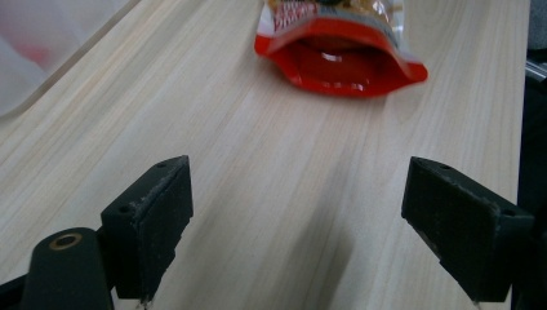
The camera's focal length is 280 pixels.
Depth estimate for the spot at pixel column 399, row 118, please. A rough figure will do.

15 centimetres.

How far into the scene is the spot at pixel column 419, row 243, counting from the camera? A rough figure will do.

The depth is 13 centimetres.

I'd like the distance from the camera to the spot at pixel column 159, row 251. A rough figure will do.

I'd estimate 7 centimetres.

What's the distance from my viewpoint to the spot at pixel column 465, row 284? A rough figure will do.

I'd estimate 7 centimetres.

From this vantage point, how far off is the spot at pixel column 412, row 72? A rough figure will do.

Around 14 centimetres.

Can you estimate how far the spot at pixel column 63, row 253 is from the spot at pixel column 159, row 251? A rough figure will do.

approx 2 centimetres

